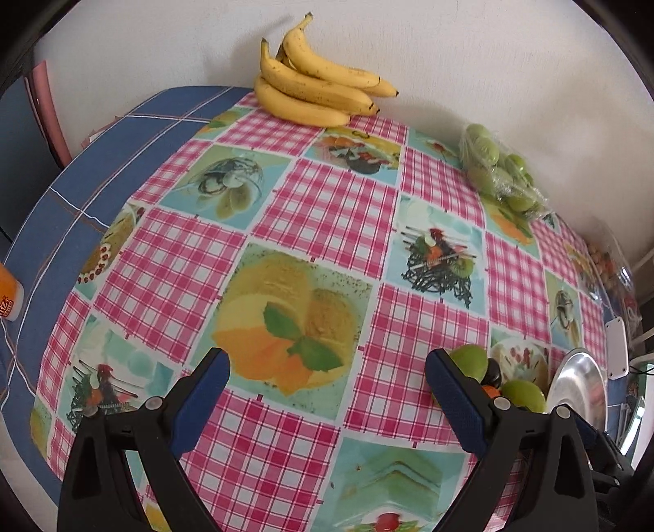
[request] closer to camera: the point at (x=175, y=183) or the point at (x=499, y=382)?
[reply] the point at (x=499, y=382)
[request] Is the separation between the point at (x=368, y=362) and the camera under 41 cm?
[reply] yes
[request] What is the distance between the camera and the point at (x=265, y=293)?
[reply] roughly 19.7 cm
[request] Guess how far the point at (x=173, y=103) is from the lens.
[reply] roughly 33.9 cm
[request] Report the depth value at the point at (x=176, y=95).
[reply] roughly 35.9 cm
[request] What's the depth to the point at (x=386, y=113)?
[reply] roughly 36.6 cm
